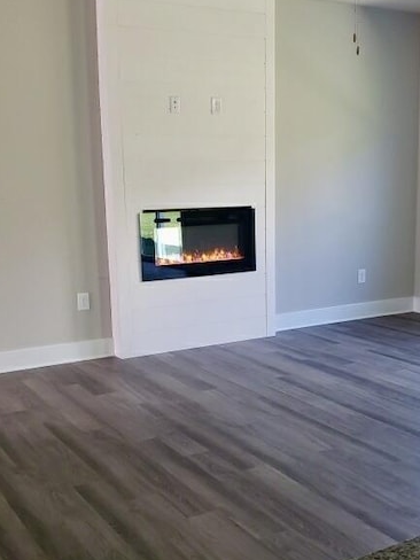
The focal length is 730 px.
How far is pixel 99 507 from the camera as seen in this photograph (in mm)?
3065

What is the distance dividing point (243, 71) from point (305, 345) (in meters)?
2.20

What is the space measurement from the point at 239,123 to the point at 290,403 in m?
2.45

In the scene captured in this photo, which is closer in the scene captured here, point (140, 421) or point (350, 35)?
point (140, 421)

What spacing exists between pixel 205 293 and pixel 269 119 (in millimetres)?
1486

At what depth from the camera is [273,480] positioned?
329cm

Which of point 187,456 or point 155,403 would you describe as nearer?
point 187,456

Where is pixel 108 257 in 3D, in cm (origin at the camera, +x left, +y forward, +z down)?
(75, 543, -16)

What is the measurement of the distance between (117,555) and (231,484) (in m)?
0.73

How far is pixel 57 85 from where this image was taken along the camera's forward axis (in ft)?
17.0

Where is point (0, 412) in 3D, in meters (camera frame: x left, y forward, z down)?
(1.23, 4.31, 0.78)

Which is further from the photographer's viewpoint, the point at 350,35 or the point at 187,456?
the point at 350,35

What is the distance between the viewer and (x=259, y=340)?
19.7 feet

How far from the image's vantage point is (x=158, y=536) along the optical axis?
2812 millimetres

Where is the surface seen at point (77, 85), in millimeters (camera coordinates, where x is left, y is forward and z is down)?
(935, 5260, -1372)

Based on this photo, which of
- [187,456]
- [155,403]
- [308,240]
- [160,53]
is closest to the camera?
[187,456]

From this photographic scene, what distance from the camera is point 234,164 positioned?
5.82 meters

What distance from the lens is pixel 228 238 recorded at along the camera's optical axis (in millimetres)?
5901

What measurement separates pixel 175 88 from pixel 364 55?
195 cm

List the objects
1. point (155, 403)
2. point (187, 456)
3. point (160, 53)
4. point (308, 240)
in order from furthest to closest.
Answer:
point (308, 240) → point (160, 53) → point (155, 403) → point (187, 456)

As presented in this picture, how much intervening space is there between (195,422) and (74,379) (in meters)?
1.24

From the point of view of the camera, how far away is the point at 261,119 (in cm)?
590

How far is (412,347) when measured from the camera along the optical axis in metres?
5.66
